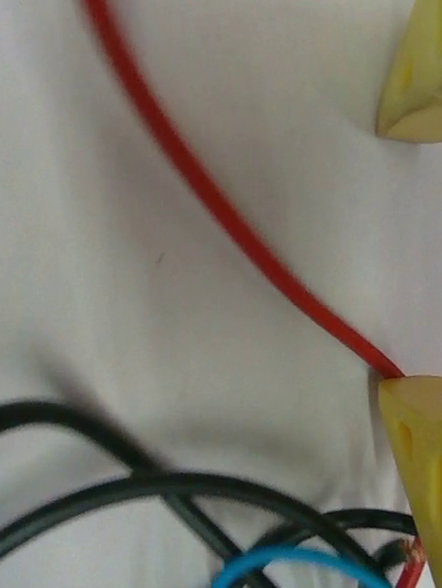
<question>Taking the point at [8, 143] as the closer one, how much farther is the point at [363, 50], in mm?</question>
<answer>approximately 23 mm</answer>
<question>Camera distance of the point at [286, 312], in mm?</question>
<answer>approximately 84 mm</answer>
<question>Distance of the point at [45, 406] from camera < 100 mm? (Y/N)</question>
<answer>Y</answer>
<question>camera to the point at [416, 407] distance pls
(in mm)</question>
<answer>approximately 78 mm</answer>
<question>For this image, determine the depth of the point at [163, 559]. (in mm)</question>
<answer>approximately 79 mm</answer>
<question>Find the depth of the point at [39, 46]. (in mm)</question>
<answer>approximately 61 mm</answer>
